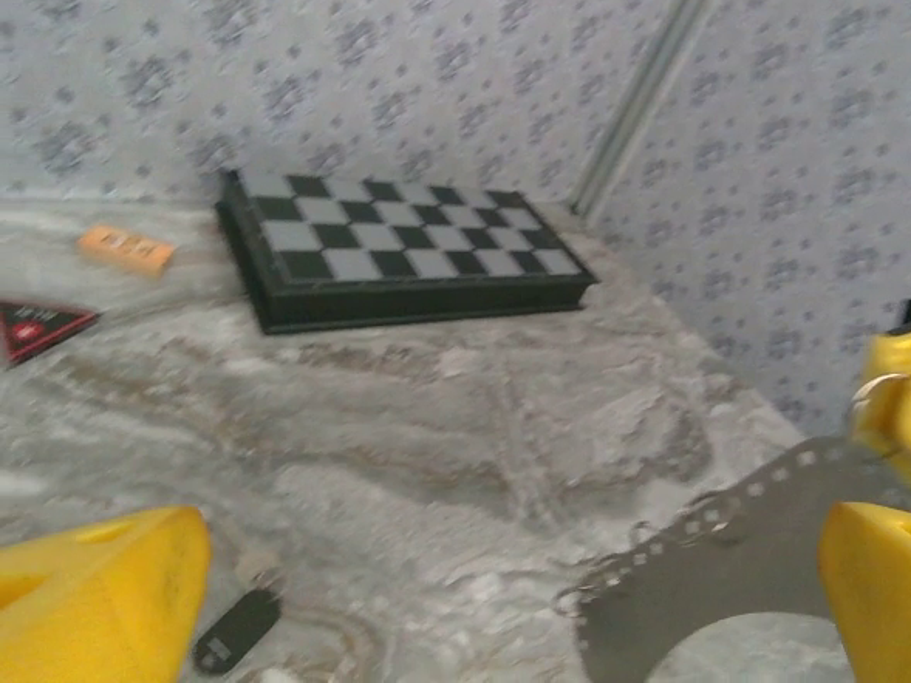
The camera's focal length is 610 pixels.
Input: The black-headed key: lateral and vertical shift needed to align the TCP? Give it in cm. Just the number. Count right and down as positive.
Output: -13.7, +20.8
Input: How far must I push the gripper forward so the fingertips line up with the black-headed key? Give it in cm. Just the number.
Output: 13.7
